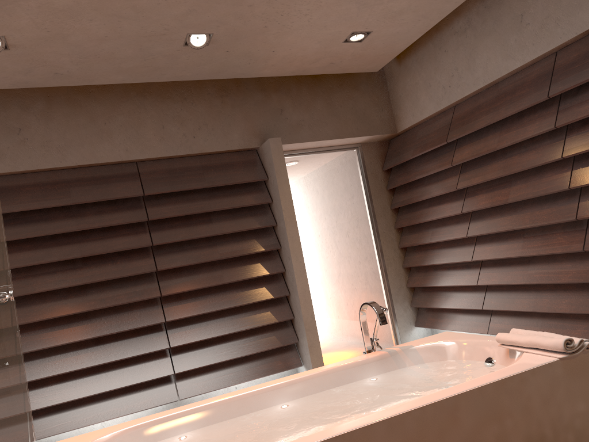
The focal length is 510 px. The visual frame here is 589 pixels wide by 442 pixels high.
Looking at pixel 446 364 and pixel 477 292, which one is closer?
pixel 446 364

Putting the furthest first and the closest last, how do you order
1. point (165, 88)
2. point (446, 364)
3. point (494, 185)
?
point (165, 88) > point (494, 185) > point (446, 364)

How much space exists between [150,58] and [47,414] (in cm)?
247

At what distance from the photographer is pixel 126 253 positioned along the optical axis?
3.76 metres

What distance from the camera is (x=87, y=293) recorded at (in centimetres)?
361

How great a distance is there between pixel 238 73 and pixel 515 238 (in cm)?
236

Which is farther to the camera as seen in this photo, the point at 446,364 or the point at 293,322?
the point at 293,322

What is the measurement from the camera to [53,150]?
3.67 metres

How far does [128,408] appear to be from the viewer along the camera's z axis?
356 cm

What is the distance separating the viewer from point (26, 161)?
3595 mm

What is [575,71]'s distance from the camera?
2.96 meters

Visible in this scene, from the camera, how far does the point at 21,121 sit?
3.62 meters

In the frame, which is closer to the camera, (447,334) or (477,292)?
(447,334)

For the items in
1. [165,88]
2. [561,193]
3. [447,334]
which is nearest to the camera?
[447,334]

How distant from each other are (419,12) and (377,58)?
2.44 feet

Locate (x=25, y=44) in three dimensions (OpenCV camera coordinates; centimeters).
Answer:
(-151, -99, 286)

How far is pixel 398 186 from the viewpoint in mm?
4899

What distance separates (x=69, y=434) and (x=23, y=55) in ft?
8.26

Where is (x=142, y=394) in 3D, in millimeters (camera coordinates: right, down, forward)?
(-1081, 1236, 3636)

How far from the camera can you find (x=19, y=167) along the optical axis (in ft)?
11.7

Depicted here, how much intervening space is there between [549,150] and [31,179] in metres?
3.50

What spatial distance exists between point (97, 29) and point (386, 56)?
225 centimetres

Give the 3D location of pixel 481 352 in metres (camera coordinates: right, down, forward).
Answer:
(0.87, 0.61, 2.37)
